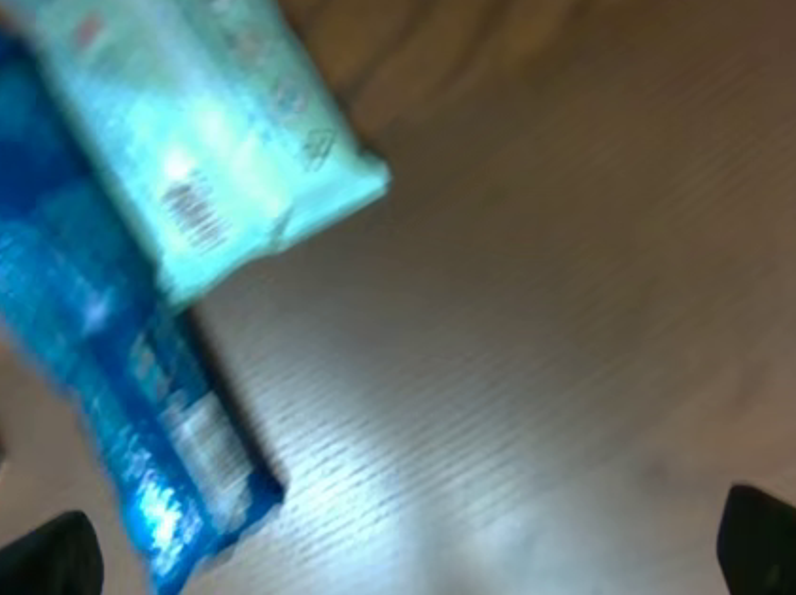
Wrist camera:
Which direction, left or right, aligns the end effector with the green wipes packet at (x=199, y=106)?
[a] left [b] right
[a]
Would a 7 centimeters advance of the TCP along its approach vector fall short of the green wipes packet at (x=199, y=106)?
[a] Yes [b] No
[a]
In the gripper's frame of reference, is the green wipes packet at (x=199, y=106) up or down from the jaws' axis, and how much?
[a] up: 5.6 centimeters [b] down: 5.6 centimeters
[a]
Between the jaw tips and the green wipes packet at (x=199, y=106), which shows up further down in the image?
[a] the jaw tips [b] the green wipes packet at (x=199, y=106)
[a]
